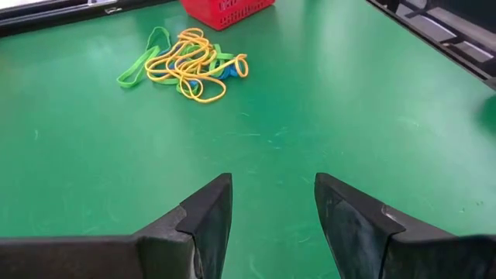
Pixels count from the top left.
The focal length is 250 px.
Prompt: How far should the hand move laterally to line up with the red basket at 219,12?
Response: Should be 0.055 m left.

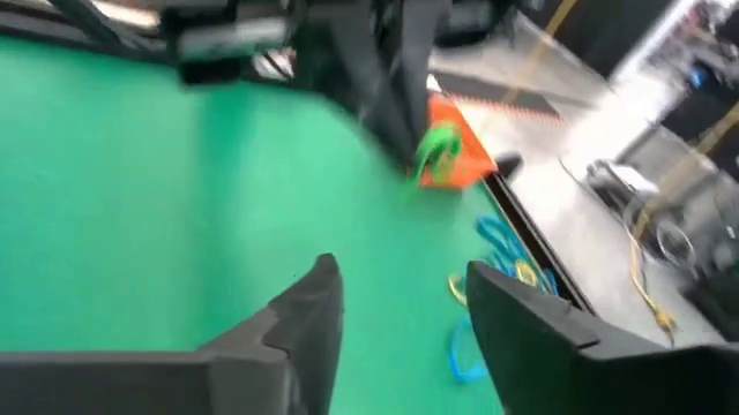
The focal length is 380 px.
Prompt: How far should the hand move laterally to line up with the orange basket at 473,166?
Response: Should be 0.115 m right.

